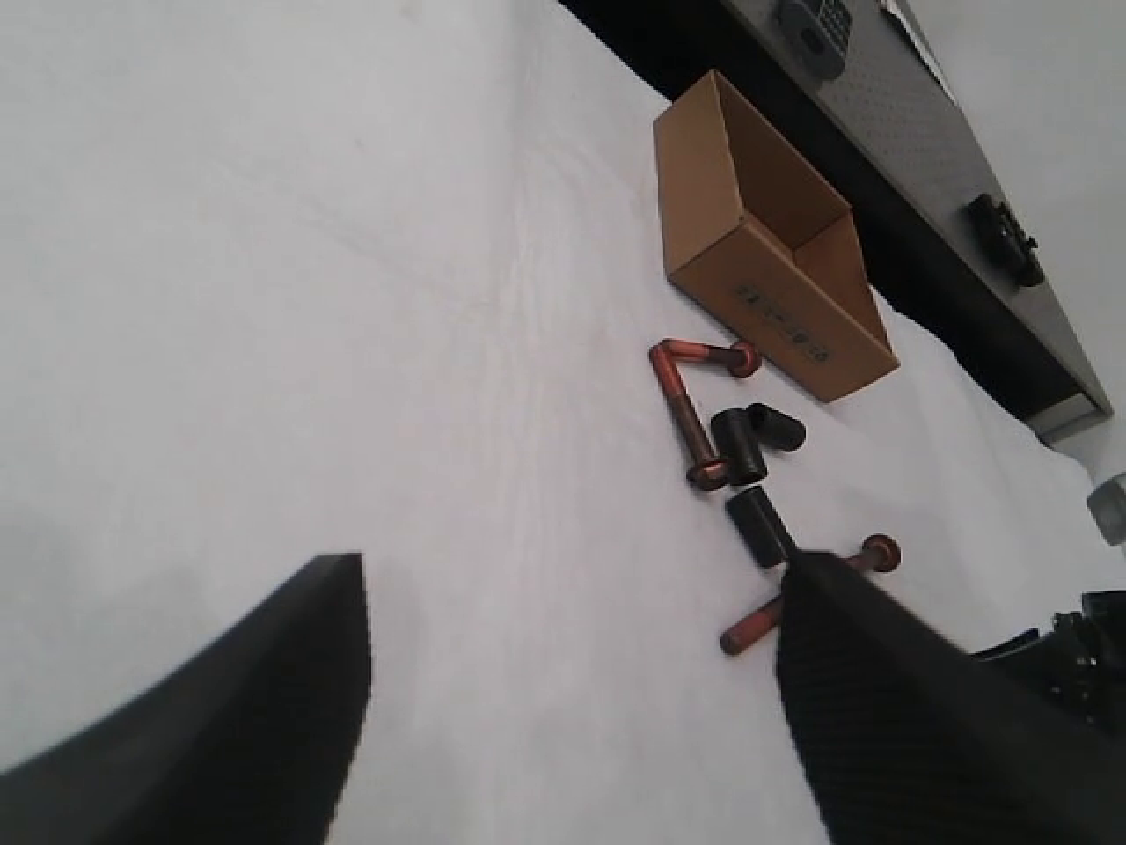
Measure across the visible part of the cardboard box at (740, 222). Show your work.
Actual size ≈ 20.2 cm
Opposite edges: (655, 137), (889, 371)
Size in pixels = sqrt((889 - 655)^2 + (371 - 137)^2) = 331 px
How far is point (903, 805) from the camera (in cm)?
8.3
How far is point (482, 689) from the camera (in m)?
0.256
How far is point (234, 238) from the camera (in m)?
0.272
